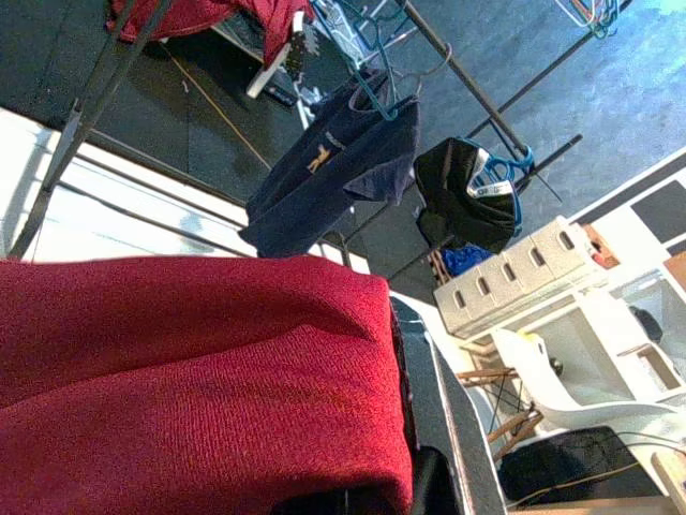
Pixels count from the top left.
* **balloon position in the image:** Can't see any balloon.
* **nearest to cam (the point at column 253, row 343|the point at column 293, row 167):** point at column 253, row 343
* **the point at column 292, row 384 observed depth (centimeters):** 6
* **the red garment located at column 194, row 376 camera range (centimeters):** 7
